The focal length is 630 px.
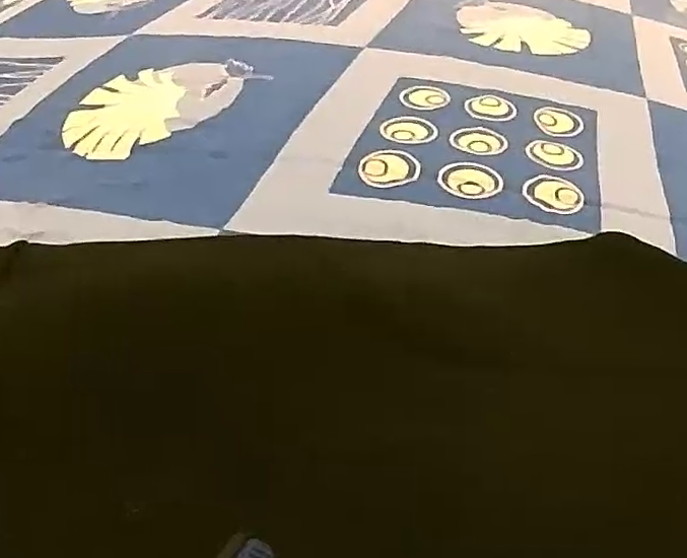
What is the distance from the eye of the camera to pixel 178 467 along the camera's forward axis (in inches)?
7.21

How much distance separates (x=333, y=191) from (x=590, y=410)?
185 mm

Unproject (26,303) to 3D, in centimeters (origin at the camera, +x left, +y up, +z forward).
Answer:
(13.1, -0.5, 22.9)

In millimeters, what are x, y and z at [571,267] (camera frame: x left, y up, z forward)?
(-98, 6, 256)

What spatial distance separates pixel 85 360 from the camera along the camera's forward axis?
209mm

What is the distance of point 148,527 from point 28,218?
0.227 meters

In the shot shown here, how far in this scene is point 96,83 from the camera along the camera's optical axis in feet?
1.479

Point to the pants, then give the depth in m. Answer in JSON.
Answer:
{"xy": [483, 459], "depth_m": 0.187}

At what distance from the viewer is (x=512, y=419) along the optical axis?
198 mm

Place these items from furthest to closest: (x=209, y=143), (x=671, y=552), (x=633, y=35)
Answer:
(x=633, y=35) > (x=209, y=143) > (x=671, y=552)

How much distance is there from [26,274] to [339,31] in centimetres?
35.6

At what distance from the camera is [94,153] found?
0.372m

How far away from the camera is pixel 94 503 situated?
0.172 meters

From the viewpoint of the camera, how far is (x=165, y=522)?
0.555 feet

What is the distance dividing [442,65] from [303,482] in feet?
1.202

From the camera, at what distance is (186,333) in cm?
21.9

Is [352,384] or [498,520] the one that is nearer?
[498,520]

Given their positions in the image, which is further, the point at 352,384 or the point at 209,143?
the point at 209,143
